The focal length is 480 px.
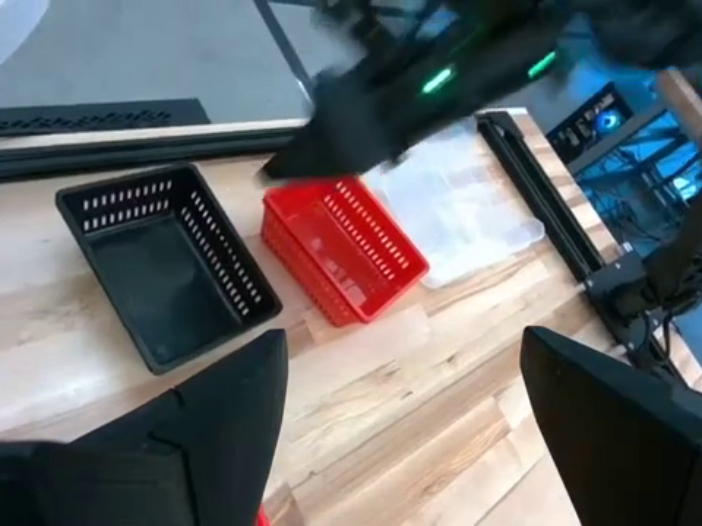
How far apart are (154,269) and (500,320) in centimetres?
42.3

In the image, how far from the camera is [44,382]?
13.44 inches

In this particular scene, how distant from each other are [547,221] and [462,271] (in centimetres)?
24.9

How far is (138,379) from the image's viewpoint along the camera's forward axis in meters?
0.372

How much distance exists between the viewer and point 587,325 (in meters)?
0.705

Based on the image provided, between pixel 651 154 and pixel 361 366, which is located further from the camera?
pixel 651 154

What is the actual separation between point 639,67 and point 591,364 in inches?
10.72

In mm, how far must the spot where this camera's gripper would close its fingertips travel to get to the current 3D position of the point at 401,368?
404

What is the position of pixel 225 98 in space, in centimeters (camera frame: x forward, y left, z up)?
(178.5, 46.7, 61.6)

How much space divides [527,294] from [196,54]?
164.8 cm

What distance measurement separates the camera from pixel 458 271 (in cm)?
61.2

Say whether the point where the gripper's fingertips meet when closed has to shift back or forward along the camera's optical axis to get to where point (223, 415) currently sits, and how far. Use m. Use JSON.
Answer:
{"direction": "back", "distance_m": 0.039}

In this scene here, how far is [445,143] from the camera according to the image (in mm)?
741

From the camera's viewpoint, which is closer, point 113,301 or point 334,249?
point 113,301

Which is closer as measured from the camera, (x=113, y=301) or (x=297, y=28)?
(x=113, y=301)

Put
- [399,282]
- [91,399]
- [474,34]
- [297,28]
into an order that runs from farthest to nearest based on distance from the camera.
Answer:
[297,28] → [399,282] → [91,399] → [474,34]

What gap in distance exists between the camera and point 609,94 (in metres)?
2.644

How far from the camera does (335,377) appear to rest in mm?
457

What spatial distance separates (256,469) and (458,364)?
1.596 feet

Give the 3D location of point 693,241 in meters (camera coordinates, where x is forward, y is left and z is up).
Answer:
(0.558, -0.414, 0.026)

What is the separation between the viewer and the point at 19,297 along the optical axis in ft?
1.178

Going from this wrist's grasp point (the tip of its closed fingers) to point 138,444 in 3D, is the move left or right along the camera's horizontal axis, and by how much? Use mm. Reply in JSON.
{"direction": "left", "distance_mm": 39}

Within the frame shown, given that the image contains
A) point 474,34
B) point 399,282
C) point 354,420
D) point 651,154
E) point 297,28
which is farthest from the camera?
point 651,154

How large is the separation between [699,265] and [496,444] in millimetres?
354

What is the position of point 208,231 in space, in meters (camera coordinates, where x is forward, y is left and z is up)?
(0.429, 0.128, 0.028)

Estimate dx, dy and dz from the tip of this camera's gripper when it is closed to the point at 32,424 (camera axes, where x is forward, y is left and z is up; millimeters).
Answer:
(217, 231, -91)

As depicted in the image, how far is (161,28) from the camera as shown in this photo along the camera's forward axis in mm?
1789
